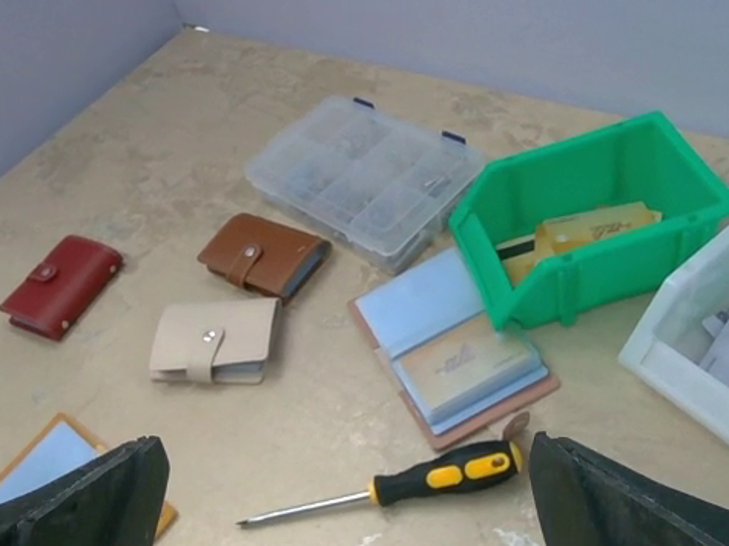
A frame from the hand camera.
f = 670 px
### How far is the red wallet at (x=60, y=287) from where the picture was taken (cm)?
Roughly 63.9 cm.

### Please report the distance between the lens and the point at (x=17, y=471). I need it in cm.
Roughly 52.8 cm.

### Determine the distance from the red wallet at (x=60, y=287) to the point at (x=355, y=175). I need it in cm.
Roughly 30.4 cm.

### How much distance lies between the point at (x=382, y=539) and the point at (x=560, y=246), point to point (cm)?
Roughly 27.5 cm.

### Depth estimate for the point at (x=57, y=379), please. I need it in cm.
Roughly 59.5 cm.

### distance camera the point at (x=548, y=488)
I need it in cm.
Roughly 13.8 cm.

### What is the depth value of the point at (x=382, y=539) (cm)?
Roughly 43.8 cm.

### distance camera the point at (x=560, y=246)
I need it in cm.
Roughly 55.3 cm.

